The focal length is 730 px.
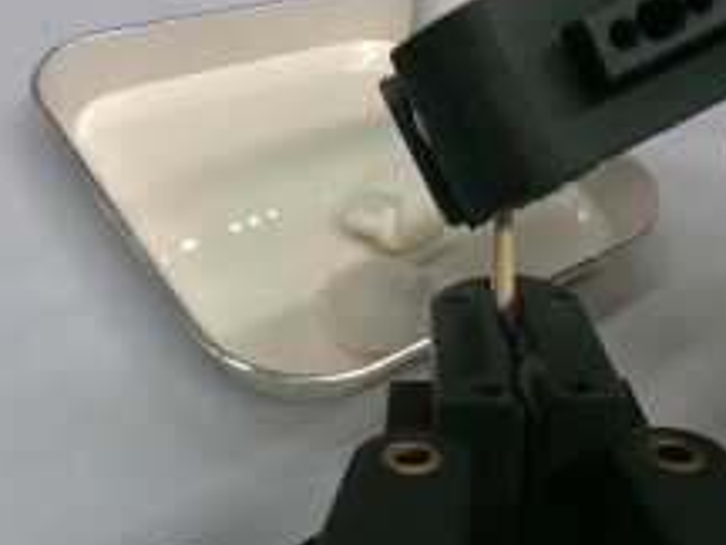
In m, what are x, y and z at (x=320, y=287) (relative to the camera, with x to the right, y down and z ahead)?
(-0.011, 0.004, 0.201)

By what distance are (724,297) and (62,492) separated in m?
0.192

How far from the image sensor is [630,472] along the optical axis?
0.067 m

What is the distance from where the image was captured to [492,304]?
99 millimetres

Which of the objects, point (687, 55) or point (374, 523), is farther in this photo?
point (687, 55)

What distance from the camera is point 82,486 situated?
158 mm

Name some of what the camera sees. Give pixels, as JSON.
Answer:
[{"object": "wooden skewer", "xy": [499, 257]}]

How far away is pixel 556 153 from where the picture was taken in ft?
0.281

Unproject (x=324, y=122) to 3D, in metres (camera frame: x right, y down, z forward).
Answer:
(-0.012, -0.050, 0.253)

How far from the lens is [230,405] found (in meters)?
0.175

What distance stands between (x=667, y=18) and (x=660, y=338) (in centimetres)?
14.2

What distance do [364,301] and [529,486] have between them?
125mm

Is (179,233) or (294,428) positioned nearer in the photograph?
(294,428)

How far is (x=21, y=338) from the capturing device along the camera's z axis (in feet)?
0.597

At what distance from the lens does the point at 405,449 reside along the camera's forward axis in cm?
7.2

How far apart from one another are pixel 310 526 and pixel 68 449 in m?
0.056

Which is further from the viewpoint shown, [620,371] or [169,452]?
[620,371]

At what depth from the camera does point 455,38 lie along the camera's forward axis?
8.6 centimetres
